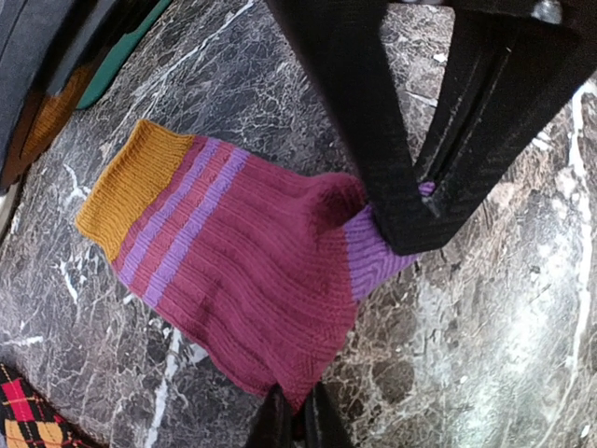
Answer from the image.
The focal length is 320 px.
Judging by eye, the magenta sock located at 242,271 is 117 mm from the camera.
The distance from the camera to the point at 108,104 is 227 mm.
The distance from the camera to the point at 365,142 is 50 mm.
Seen from the camera, the point at 133,271 lies at a depth of 144 mm.
As the crow flies, the magenta sock located at 242,271 to the point at 133,271 is 65 mm.
The camera's distance to the point at 101,268 is greater than its distance to the point at 290,404 by 93 mm.
The image puts the point at 84,401 at a depth of 147 mm.
The image puts the point at 409,224 at a depth of 70 mm.
